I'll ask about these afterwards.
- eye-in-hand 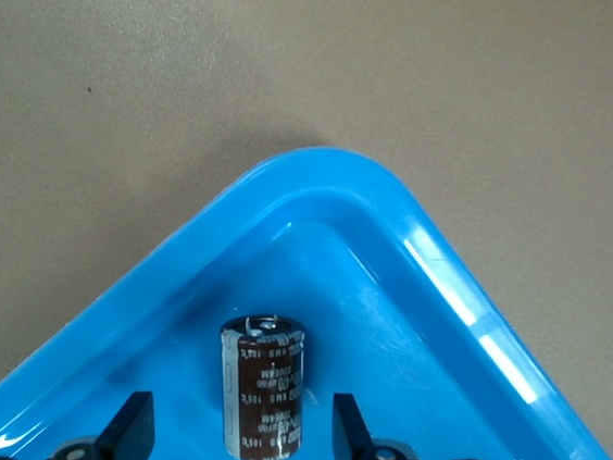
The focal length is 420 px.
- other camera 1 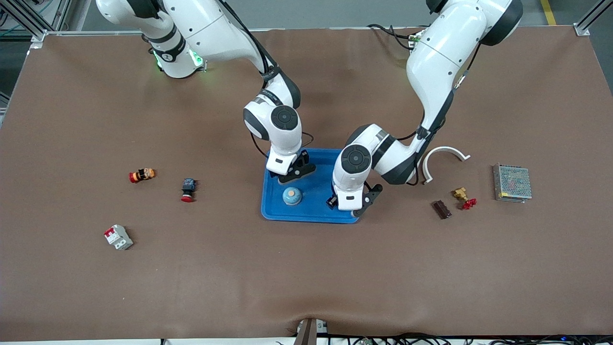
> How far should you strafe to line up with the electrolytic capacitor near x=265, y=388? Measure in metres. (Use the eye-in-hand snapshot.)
Right: 0.009 meters.
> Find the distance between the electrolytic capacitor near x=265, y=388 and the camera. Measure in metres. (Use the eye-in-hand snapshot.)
0.141 meters.
